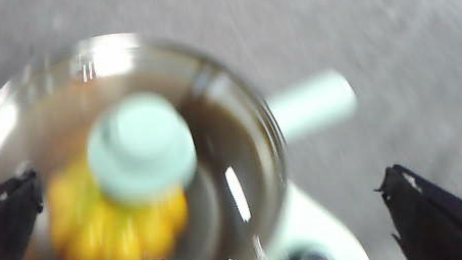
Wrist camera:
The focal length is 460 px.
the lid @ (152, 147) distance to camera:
20 centimeters
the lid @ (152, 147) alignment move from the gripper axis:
3 centimeters left, 3 centimeters down
